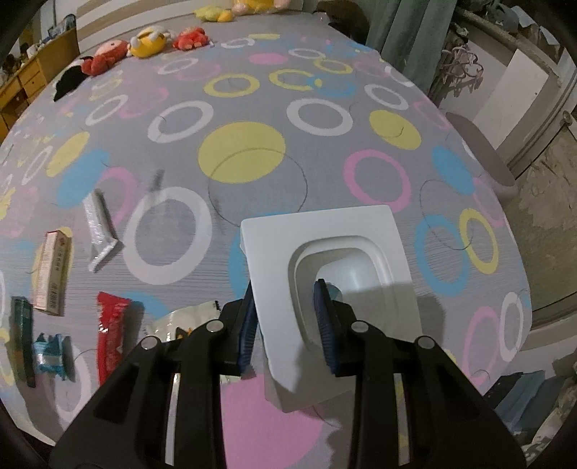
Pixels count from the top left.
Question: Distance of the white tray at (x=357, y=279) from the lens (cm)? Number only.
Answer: 12.2

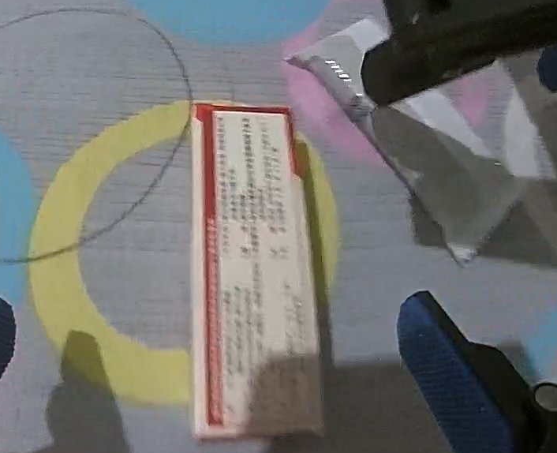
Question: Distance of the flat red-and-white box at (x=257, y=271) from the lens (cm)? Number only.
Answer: 13.1

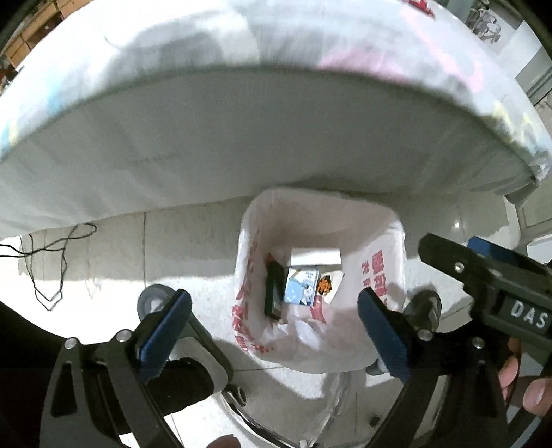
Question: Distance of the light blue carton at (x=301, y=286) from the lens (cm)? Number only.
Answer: 42.4

